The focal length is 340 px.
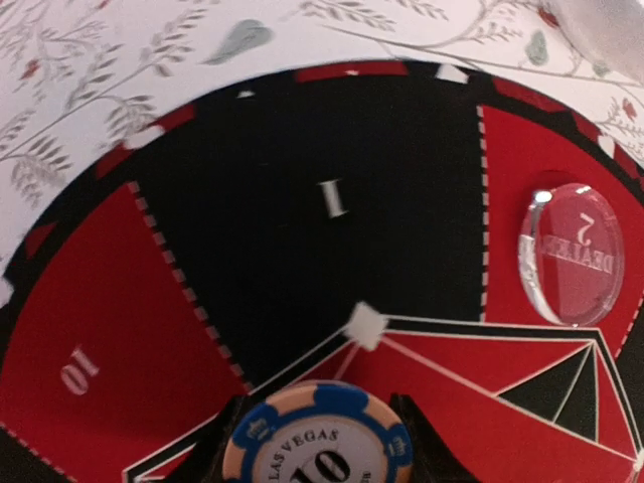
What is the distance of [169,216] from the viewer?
0.373 ft

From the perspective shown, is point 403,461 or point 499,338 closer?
point 403,461

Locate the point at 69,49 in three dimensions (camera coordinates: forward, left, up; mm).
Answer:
(122, 124, 93)

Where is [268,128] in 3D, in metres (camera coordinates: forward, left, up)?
(0.119, 0.018, 0.039)

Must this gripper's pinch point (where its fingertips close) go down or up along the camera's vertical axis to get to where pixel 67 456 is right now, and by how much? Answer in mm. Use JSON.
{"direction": "down", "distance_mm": 42}

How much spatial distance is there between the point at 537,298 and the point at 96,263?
0.17m

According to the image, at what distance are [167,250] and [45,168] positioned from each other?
2.92 inches

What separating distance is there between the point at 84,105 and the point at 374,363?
15.9 centimetres

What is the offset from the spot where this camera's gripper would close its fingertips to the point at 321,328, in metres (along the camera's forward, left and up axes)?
(0.018, 0.000, 0.021)

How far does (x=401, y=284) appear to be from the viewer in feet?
0.38

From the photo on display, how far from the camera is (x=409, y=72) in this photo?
0.12 meters

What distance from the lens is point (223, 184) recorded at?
0.381ft

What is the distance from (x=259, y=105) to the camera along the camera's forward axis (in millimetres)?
120

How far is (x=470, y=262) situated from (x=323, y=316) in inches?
2.24

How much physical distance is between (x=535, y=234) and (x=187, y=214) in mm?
130

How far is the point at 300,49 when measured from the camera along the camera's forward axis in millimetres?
126

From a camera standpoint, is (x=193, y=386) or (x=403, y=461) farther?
(x=193, y=386)

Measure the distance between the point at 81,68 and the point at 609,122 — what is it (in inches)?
10.67

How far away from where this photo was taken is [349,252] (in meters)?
0.12

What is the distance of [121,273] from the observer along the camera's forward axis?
0.361ft

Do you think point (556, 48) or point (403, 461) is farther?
point (556, 48)

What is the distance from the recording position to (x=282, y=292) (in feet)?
0.37

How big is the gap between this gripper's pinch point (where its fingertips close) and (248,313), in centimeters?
4.0

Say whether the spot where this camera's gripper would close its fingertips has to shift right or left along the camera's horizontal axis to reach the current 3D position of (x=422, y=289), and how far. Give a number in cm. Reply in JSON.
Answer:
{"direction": "right", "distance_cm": 3.6}

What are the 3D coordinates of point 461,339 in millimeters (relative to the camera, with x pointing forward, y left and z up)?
(114, -52, -37)

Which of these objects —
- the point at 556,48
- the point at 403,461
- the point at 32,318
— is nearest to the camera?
the point at 403,461

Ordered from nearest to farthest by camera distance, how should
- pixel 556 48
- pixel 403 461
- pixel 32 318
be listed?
pixel 403 461 < pixel 32 318 < pixel 556 48
